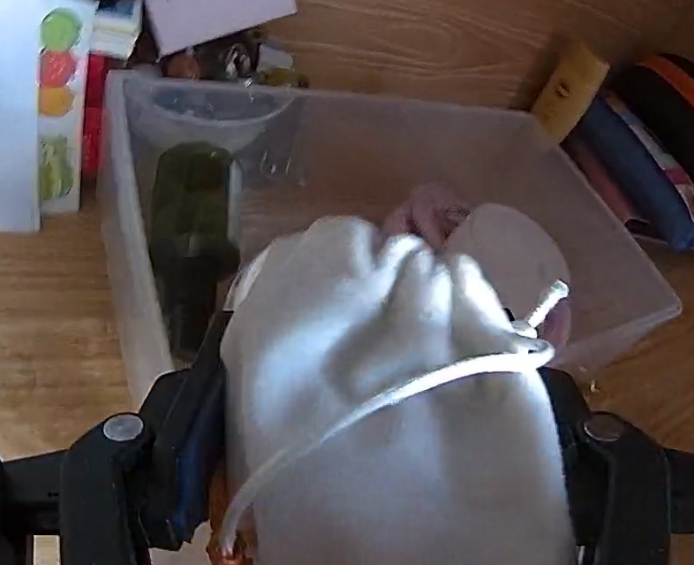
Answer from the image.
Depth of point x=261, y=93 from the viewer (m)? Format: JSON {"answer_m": 0.234}
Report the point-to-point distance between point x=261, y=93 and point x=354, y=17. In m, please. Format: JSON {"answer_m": 0.149}
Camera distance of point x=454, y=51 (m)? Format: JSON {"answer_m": 0.396}
